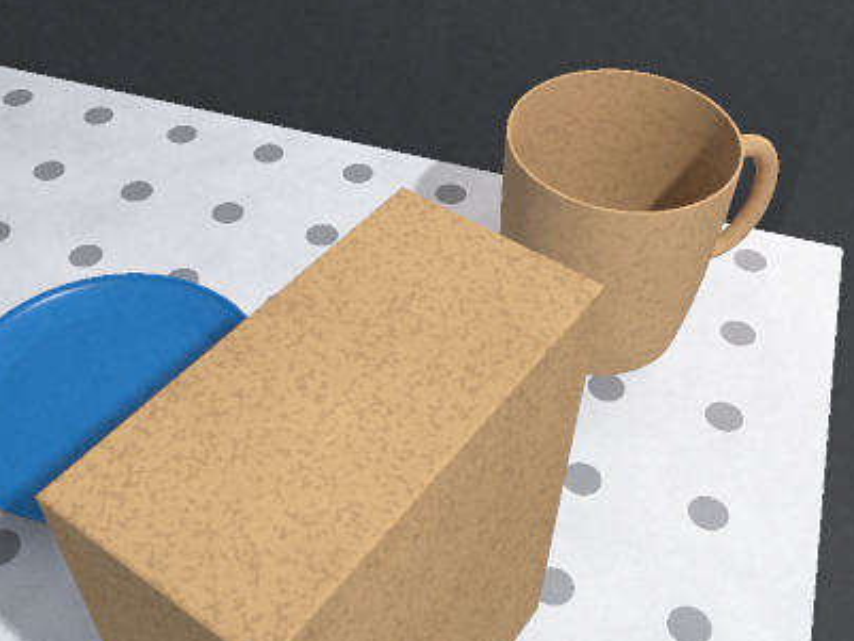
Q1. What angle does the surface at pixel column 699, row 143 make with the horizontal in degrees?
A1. 89°.

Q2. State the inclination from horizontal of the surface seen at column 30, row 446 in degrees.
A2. 0°.

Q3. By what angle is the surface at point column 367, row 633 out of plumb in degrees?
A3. 0°.

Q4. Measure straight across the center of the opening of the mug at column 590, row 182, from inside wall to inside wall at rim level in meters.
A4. 0.096 m.

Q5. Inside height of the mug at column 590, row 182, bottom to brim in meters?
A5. 0.102 m.

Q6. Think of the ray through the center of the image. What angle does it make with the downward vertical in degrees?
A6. 43°.

